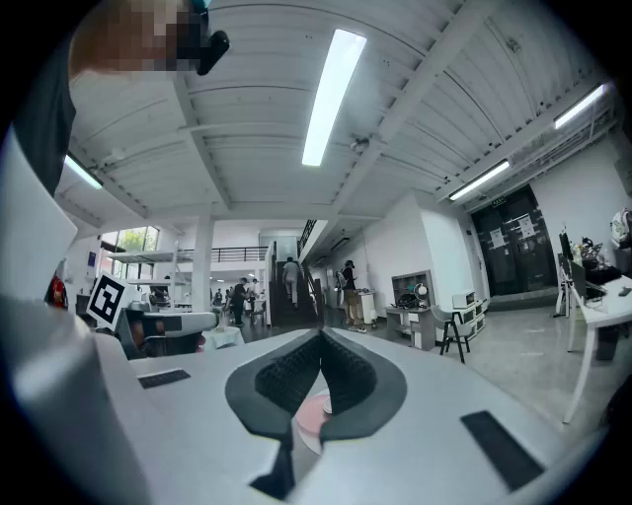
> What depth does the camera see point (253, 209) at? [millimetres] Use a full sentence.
Measured from the camera, point (253, 209) is 2744 millimetres away.
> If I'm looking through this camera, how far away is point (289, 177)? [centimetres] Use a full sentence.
The distance between the lens and point (289, 177) is 226.0 centimetres.
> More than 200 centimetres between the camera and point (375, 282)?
Yes.
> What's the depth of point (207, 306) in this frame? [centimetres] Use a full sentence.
The estimated depth of point (207, 306) from the camera is 223.1 centimetres.
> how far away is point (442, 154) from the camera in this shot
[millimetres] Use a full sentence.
In this image, the depth of point (442, 154) is roughly 1755 millimetres.
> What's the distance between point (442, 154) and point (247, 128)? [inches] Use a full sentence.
Point (442, 154) and point (247, 128) sit about 113.9 inches from each other.
